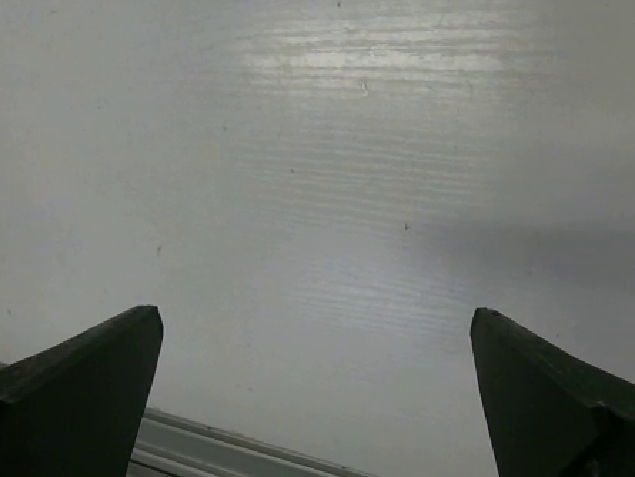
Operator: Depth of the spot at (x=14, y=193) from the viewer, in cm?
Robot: 35.8 centimetres
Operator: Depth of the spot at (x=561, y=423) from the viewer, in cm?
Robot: 8.8 centimetres
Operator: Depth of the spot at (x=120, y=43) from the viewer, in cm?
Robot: 28.6 centimetres
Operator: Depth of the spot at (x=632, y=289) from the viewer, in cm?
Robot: 20.5 centimetres
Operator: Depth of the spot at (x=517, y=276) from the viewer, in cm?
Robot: 22.4 centimetres
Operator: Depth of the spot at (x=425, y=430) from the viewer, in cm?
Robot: 26.4 centimetres
